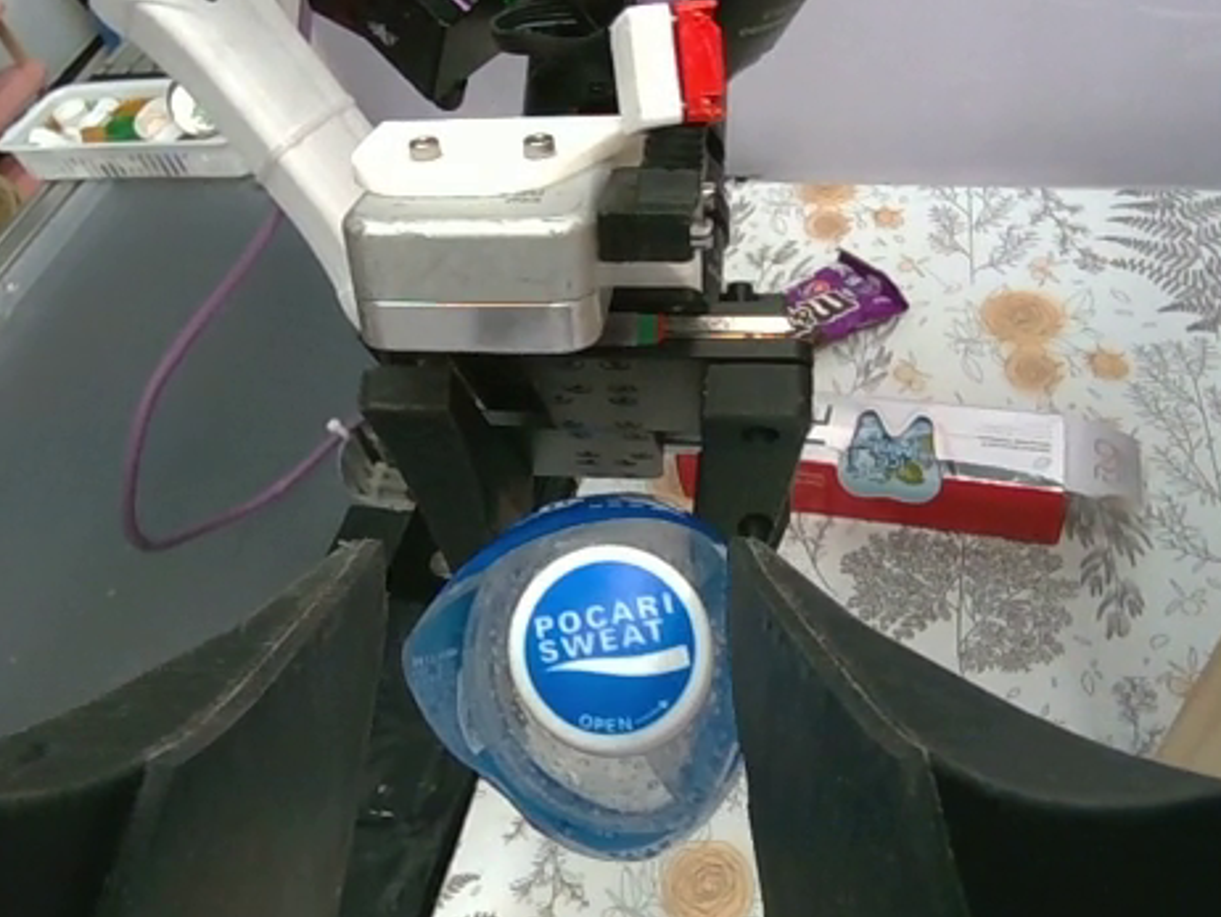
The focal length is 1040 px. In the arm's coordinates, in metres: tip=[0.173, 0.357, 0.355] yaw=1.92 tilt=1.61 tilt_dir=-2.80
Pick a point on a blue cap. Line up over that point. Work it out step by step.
Blue cap: pixel (611, 643)
Spot straight below the gripper: (557, 572)
Gap right in the image ≈ 0.007 m
Gap up in the image ≈ -0.010 m
Image right, in the arm's axes = (cos(yaw), sin(yaw)) = (cos(1.92), sin(1.92)) = (-0.342, 0.940)
Image up, in the arm's axes = (-sin(yaw), cos(yaw)) = (-0.940, -0.342)
Move = gap right * image right + gap up * image up = 0.007 * (-0.342, 0.940) + (-0.010) * (-0.940, -0.342) = (0.007, 0.010) m
Target = tip + move = (0.173, 0.357) + (0.007, 0.010) = (0.180, 0.367) m
Distance to move = sqrt(0.007^2 + 0.010^2) = 0.012 m
Lined up before the move (within 0.02 m)? 0.012 < 0.02, so yes
